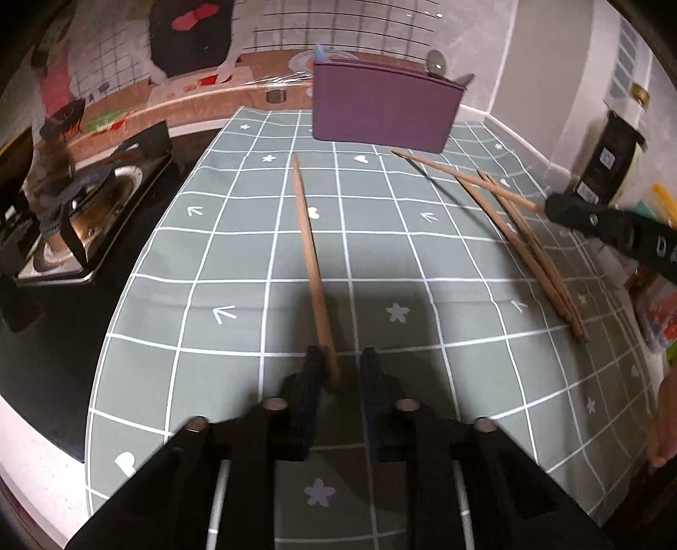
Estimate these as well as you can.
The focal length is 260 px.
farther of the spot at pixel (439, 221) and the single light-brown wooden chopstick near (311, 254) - The spot at pixel (439, 221)
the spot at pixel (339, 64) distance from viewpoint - 8.0 inches
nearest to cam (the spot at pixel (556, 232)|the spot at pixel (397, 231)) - The spot at pixel (397, 231)
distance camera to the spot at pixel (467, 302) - 6.2 inches
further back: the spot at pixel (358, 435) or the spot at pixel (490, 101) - The spot at pixel (490, 101)
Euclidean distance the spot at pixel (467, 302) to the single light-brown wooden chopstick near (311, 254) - 4.3 inches
